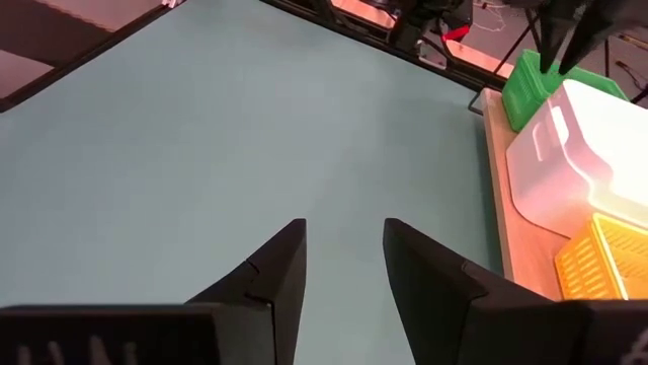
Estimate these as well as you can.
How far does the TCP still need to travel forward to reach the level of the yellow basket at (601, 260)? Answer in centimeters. Estimated 13.1 centimeters.
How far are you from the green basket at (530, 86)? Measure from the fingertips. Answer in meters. approx 0.423 meters
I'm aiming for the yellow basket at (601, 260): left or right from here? The yellow basket at (601, 260)? right.
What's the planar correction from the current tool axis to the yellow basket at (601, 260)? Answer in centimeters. You'd move 21.9 centimeters to the right and 10.0 centimeters down.
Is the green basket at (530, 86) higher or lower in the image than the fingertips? The green basket at (530, 86) is higher in the image.
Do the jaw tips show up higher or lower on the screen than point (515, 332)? The jaw tips are higher in the image.
